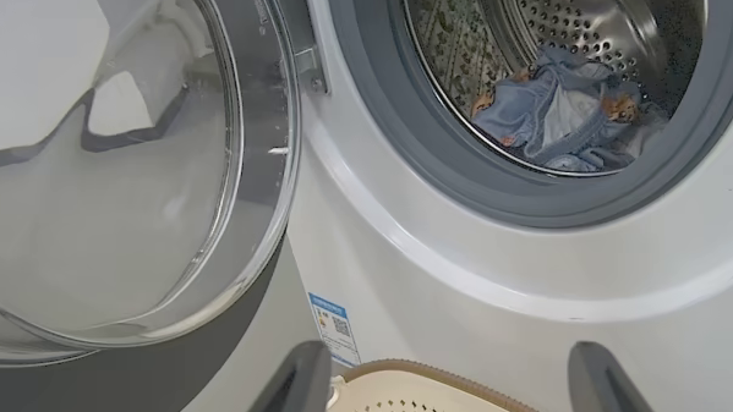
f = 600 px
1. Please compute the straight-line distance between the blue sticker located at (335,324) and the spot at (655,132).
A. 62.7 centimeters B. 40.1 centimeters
B
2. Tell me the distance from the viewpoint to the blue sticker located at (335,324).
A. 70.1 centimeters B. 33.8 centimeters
A
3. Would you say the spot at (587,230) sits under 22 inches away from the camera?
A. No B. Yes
B
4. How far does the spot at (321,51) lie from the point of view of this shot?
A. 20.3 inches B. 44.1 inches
A
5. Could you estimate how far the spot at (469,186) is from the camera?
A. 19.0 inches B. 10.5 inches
A
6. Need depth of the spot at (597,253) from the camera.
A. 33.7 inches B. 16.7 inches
B
